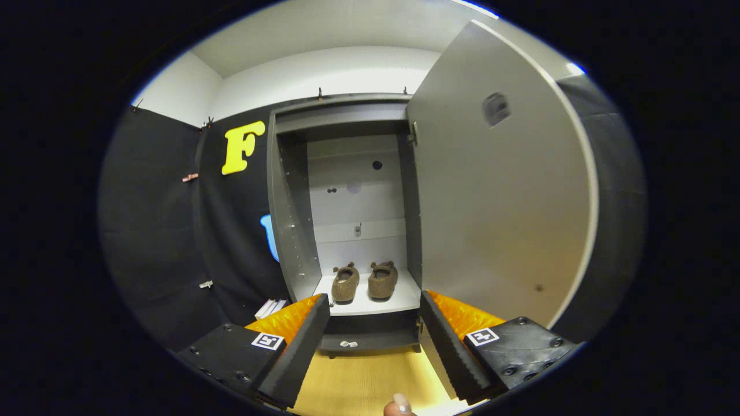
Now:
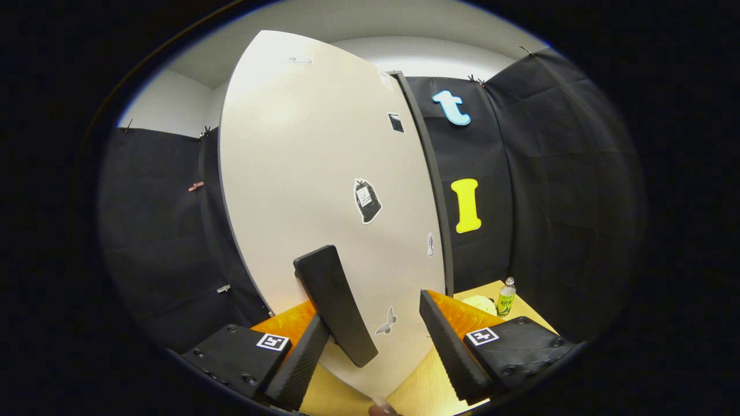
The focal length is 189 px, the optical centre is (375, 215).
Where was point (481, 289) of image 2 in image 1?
hidden
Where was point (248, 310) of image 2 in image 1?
[228, 307]
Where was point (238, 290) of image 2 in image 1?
[220, 287]
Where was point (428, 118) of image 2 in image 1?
hidden
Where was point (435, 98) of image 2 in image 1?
hidden
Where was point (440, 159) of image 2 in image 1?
hidden
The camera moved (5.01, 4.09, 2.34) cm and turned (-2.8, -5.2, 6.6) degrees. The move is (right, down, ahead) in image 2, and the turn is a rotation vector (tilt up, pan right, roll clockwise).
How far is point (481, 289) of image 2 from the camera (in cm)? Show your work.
In image 1: hidden, so can't triangulate
Depth by eye ≈ 76.0 cm
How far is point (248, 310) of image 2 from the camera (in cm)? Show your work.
In image 1: (228, 307)
Lens distortion: too large to triangulate
Depth by eye ≈ 77.4 cm
